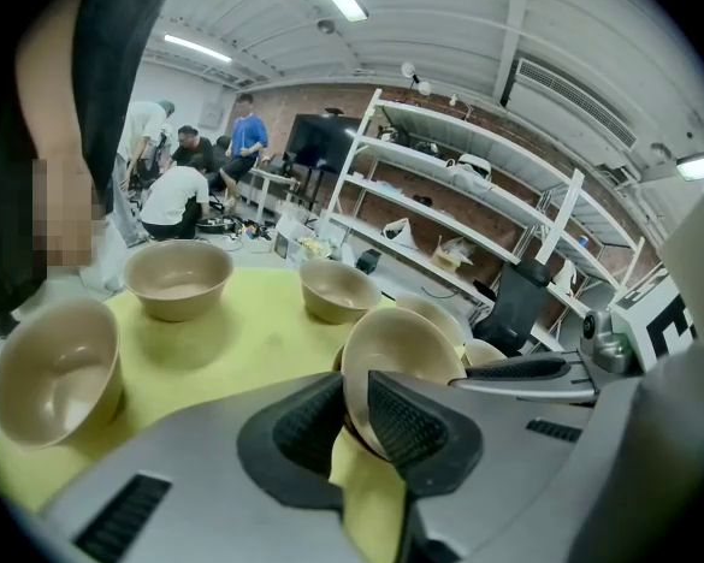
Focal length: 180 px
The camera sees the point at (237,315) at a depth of 18.7 cm.
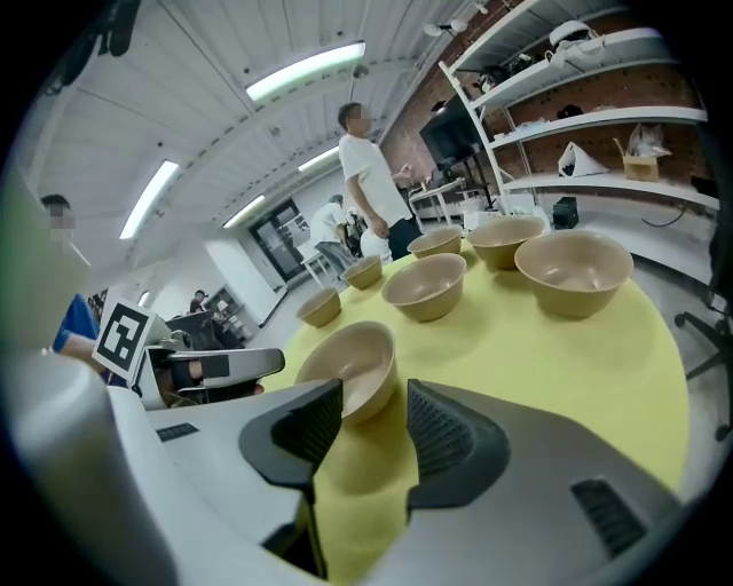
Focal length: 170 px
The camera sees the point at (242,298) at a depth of 344.3 cm.
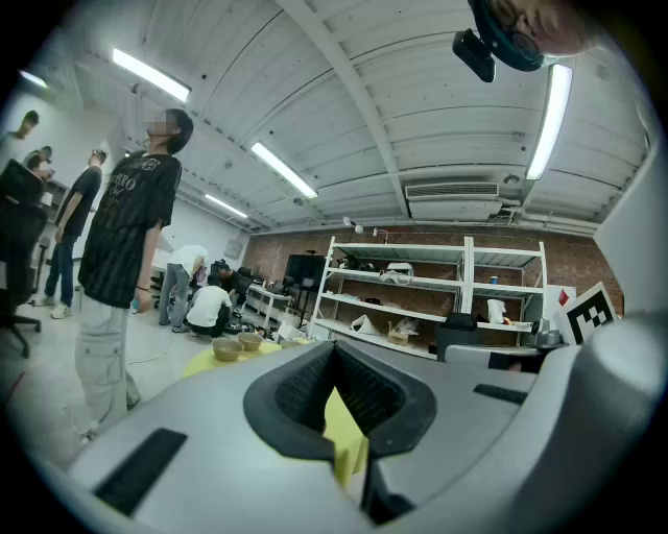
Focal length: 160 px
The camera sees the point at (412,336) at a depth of 220.8 cm.
